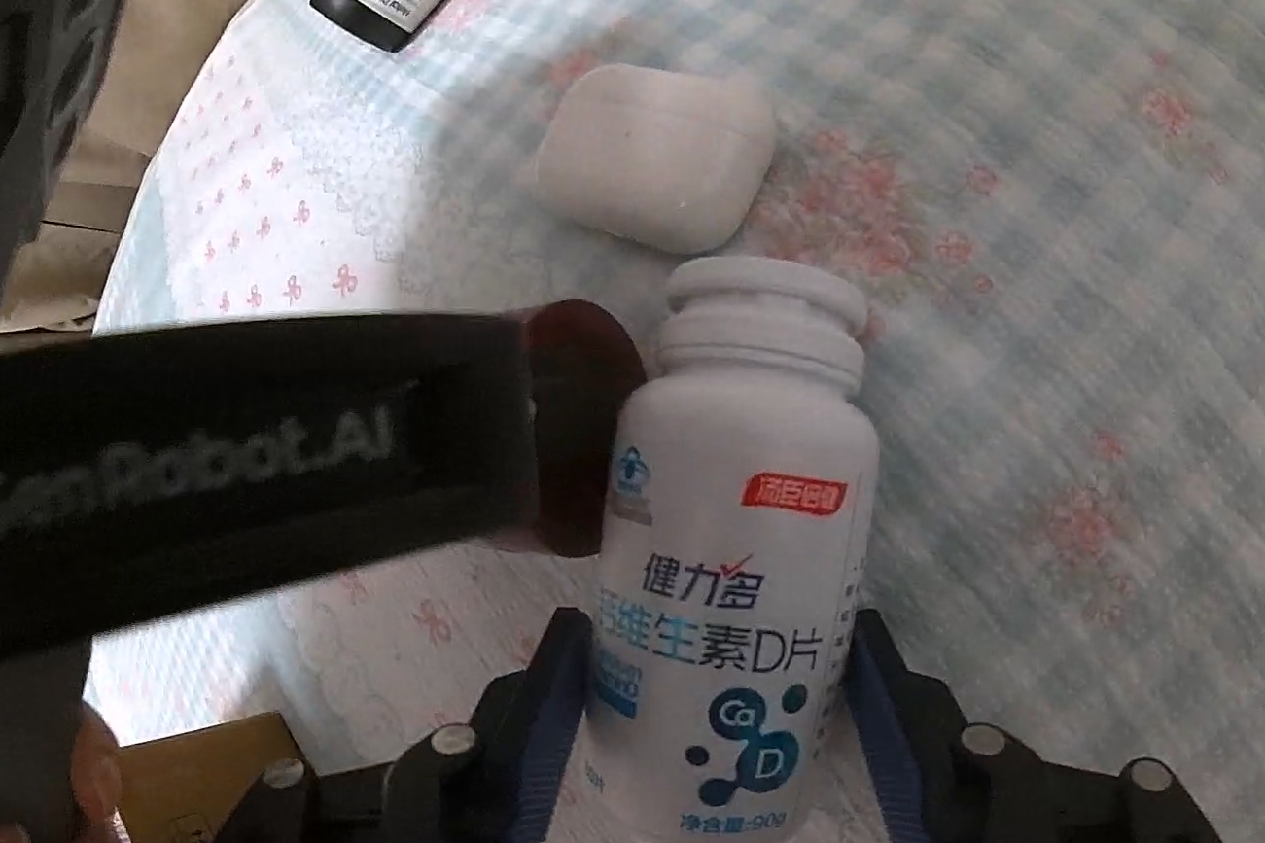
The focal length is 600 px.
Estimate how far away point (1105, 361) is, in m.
0.093
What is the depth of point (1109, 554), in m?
0.092
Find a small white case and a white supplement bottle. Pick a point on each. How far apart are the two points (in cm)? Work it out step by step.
Small white case: at (653, 158), depth ≈ 11.1 cm
White supplement bottle: at (746, 461), depth ≈ 8.4 cm
Gap across the image ≈ 6.5 cm
Depth gap = 11.1 - 8.4 = 2.7 cm
Distance = sqrt(gap across the image^2 + depth gap^2) = sqrt(6.5^2 + 2.7^2) = 7.0 cm
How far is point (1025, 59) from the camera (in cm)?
9.5
